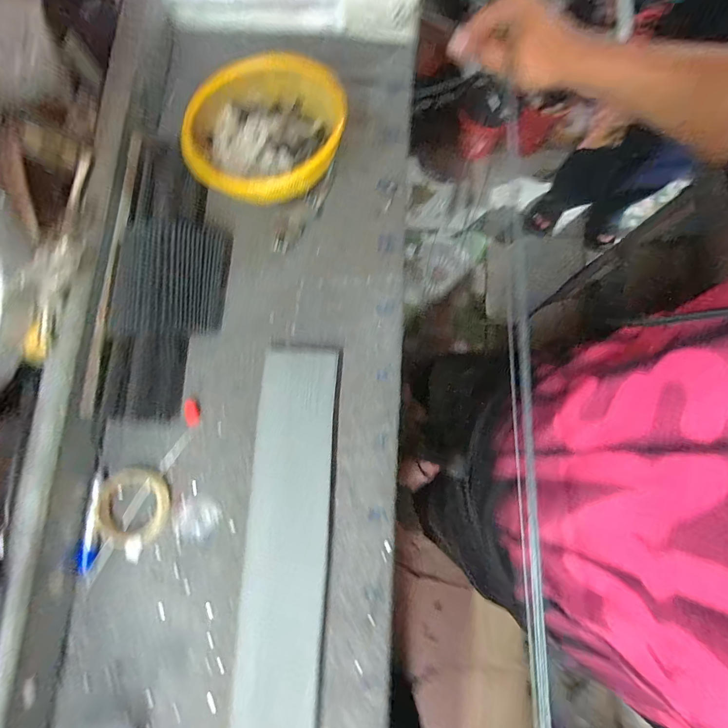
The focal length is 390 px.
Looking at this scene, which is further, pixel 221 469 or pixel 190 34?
pixel 190 34

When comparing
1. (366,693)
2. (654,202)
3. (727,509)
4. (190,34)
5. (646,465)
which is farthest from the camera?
(654,202)

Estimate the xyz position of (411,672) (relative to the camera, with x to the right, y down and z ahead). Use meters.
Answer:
(0.156, 1.002, 1.260)

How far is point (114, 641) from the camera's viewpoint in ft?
1.60

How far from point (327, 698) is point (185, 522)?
0.28 metres

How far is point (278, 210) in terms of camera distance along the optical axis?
1.893 ft

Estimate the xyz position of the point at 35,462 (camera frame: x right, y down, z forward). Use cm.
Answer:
(-40.5, 12.2, 47.8)

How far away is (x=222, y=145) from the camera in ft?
1.99

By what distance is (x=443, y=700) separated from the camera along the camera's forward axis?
4.117 feet

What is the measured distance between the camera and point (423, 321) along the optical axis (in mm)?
1454

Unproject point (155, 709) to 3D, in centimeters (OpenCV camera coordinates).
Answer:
(-25.3, 41.8, 47.0)

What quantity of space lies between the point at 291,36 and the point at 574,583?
0.87 meters

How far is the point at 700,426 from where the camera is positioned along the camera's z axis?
7.67 inches

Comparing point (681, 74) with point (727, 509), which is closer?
point (727, 509)

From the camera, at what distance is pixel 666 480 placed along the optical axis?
21.1 cm

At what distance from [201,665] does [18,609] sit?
0.22m

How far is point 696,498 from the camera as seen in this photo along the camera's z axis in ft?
0.64

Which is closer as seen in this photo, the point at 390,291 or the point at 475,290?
the point at 390,291

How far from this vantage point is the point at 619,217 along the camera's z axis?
1483 millimetres

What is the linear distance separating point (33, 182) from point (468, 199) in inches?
56.88

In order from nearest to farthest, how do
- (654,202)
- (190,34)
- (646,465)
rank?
1. (646,465)
2. (190,34)
3. (654,202)

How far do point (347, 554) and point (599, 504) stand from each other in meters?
0.35

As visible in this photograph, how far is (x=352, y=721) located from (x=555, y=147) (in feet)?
5.93
